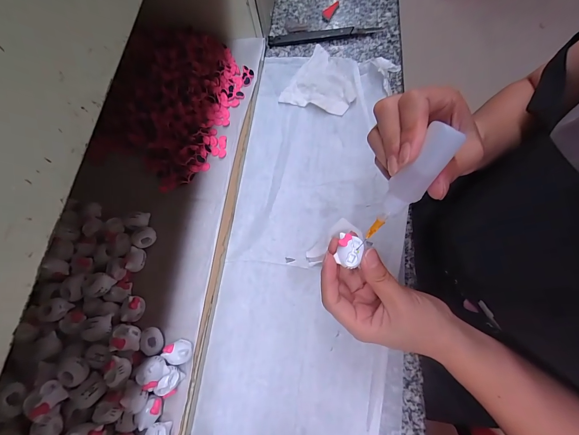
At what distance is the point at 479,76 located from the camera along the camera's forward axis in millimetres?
1497

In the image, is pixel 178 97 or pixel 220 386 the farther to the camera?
pixel 178 97

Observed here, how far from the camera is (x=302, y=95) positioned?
1.258 feet

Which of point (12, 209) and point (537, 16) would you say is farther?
point (537, 16)

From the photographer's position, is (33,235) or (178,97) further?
(178,97)

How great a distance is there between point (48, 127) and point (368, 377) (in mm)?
303

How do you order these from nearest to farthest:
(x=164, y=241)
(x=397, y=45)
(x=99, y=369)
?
(x=99, y=369)
(x=164, y=241)
(x=397, y=45)

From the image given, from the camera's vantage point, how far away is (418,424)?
0.261 meters

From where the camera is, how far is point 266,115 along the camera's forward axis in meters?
0.386

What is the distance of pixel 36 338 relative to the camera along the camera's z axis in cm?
26.2

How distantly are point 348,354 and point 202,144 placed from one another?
0.286 meters

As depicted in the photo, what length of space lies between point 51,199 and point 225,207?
21.1cm

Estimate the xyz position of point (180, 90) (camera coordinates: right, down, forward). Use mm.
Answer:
(-137, -160, 359)

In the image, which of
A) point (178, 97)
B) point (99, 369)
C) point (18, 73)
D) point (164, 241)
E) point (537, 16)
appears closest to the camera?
point (18, 73)

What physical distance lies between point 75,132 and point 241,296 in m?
0.225

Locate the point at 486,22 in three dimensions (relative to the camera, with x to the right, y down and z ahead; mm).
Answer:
(1012, -1000, 1459)

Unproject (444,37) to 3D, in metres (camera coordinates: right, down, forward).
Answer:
(0.812, -0.939, 1.488)

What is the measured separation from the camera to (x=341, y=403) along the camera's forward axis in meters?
0.270

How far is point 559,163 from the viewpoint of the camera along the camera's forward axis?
0.223 meters

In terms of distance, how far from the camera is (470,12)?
58.61 inches

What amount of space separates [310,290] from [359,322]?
0.284ft

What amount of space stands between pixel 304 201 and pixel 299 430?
227mm

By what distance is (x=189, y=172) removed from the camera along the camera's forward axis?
0.342 m
